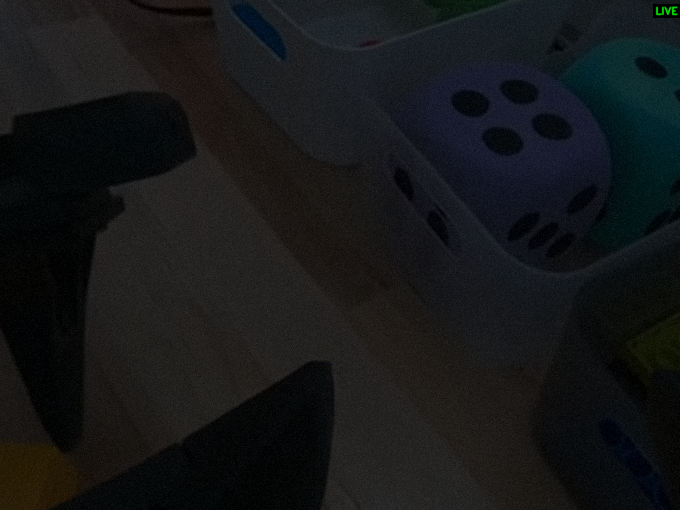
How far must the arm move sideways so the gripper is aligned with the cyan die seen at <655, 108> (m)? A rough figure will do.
0.09 metres to the right
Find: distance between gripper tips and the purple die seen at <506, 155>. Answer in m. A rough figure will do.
0.17 metres
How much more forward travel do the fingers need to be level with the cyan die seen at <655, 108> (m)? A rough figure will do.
0.21 metres
